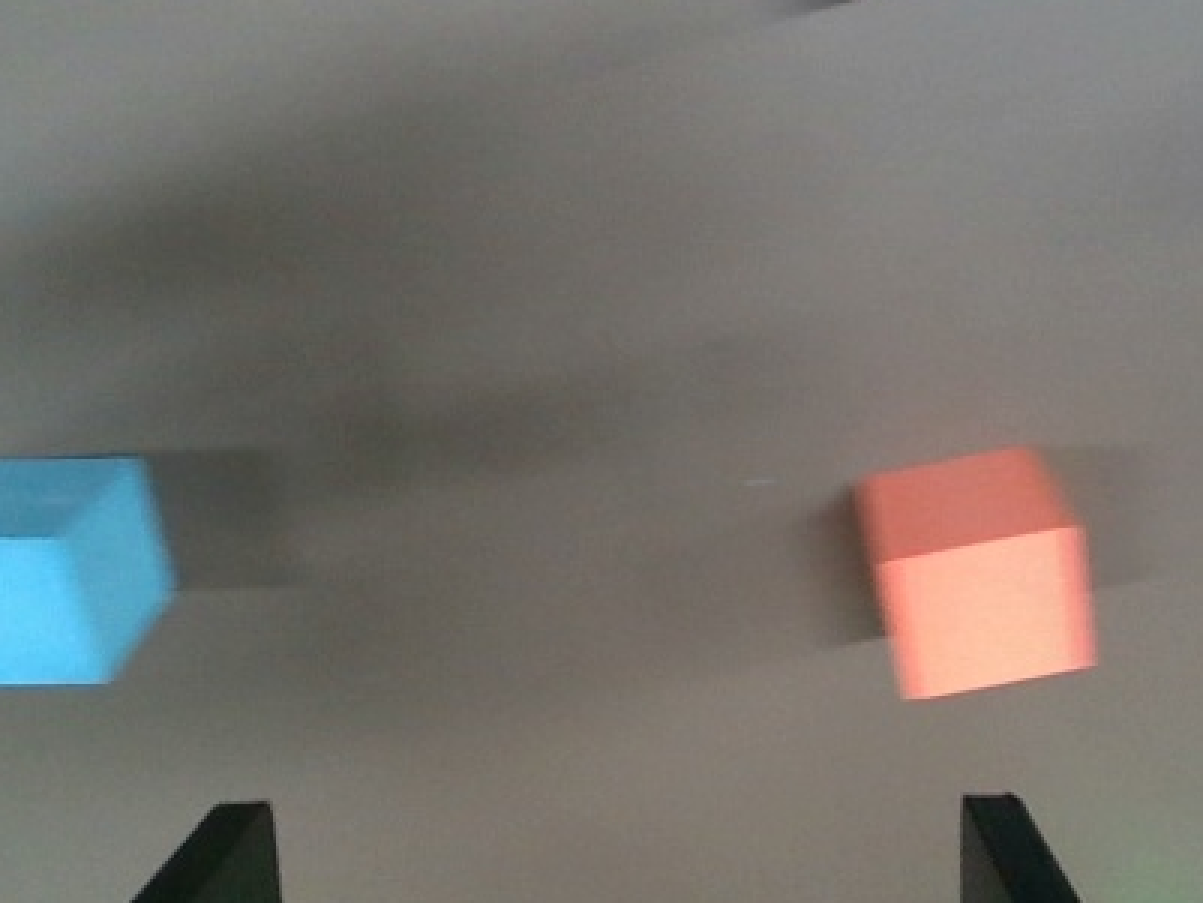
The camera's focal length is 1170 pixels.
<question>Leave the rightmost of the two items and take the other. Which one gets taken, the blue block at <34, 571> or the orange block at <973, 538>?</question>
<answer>The blue block</answer>
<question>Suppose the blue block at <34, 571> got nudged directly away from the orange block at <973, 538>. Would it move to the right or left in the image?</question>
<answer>Left</answer>
